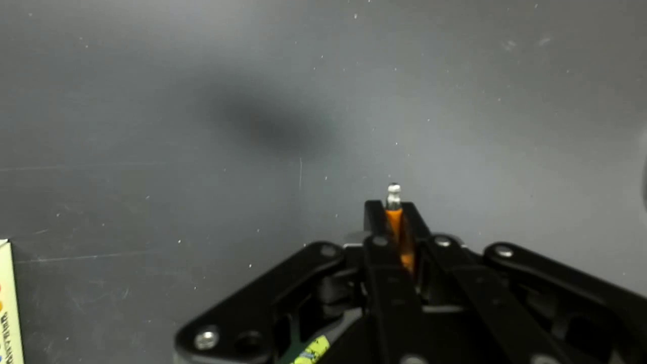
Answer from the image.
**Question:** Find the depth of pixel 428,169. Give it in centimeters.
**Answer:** 28.8

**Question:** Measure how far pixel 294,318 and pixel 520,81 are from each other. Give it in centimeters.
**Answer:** 25.7

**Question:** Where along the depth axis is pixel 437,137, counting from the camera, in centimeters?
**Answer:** 28.0

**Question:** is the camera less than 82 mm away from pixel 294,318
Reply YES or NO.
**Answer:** NO

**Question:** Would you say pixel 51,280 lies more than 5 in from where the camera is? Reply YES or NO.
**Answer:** YES

